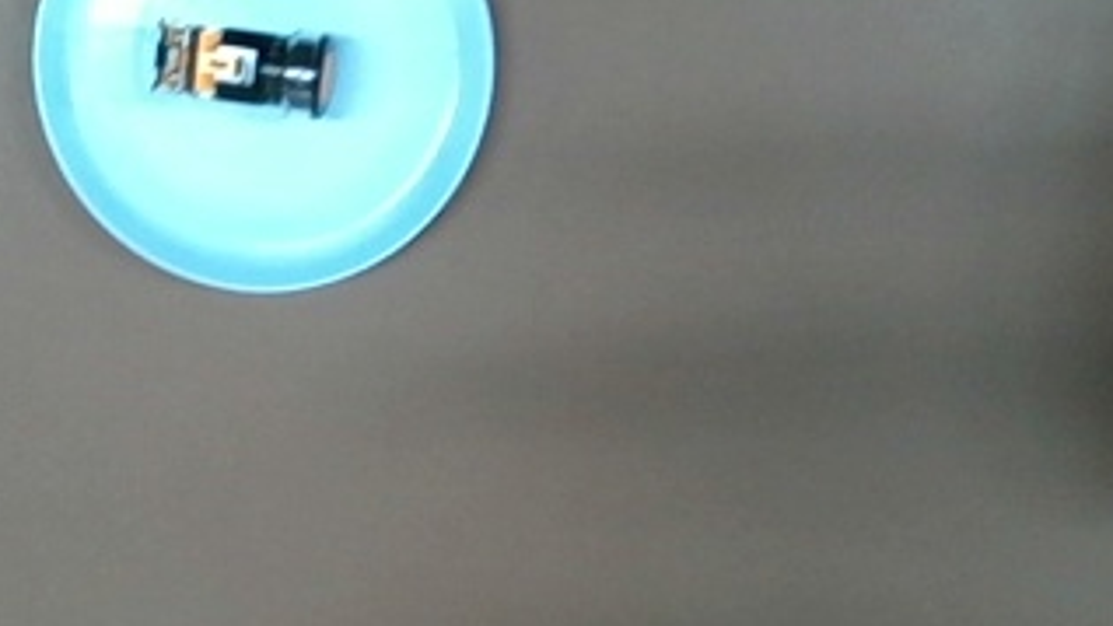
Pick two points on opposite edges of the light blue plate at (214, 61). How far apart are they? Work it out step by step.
True size: about 18.5 cm
Endpoints: (36, 61), (491, 61)
Apparent size = 491 - 36 = 455 px
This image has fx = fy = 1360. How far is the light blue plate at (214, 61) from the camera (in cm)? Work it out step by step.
Depth = focal length * true size / apparent size = 1360 * 18.5 / 455 = 55.3 cm
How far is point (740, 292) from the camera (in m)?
0.582
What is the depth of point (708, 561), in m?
0.604
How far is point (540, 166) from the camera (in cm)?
57.4
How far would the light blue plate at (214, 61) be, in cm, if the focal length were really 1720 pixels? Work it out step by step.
Depth = focal length * true size / apparent size = 1720 * 18.5 / 455 = 69.9 cm
